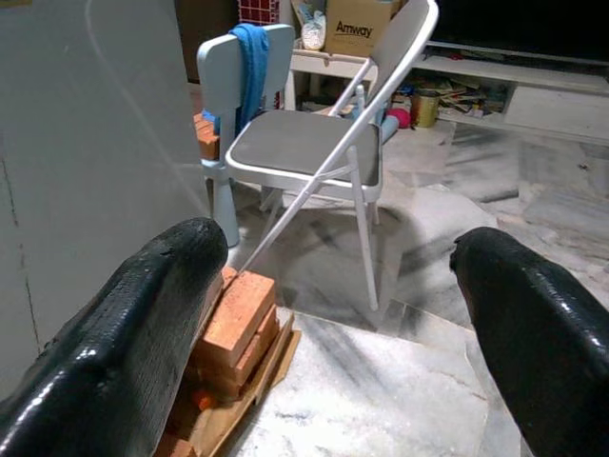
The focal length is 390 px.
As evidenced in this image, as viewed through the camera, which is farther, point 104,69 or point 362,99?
point 362,99

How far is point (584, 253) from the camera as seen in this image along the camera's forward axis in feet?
4.100

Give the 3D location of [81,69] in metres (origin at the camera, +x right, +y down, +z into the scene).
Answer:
(-0.224, -0.157, 0.385)

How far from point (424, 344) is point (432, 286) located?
205 millimetres

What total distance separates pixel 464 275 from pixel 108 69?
0.453 meters

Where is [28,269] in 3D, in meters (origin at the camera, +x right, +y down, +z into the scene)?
(-0.256, 0.042, 0.356)

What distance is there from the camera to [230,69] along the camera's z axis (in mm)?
936

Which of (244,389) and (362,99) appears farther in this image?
(362,99)

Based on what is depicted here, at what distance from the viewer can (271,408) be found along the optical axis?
832 millimetres

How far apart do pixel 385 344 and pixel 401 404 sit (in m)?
0.150

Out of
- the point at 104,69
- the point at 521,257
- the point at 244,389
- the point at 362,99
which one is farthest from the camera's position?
the point at 362,99

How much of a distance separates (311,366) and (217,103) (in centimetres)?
68.0

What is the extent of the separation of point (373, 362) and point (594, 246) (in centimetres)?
91.9

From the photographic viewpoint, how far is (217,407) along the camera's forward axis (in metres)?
0.809

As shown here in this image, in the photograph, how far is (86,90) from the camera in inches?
15.54

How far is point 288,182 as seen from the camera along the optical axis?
855 millimetres

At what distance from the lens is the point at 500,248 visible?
3.28 inches

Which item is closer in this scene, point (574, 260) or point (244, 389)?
point (244, 389)

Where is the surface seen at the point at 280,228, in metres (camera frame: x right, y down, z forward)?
(-0.055, 0.010, 0.905)

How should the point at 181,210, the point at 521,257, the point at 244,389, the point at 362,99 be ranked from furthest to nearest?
1. the point at 362,99
2. the point at 244,389
3. the point at 181,210
4. the point at 521,257

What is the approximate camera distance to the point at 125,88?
1.489ft

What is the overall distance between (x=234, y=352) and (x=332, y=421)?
0.883 ft

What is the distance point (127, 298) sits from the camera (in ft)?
0.210
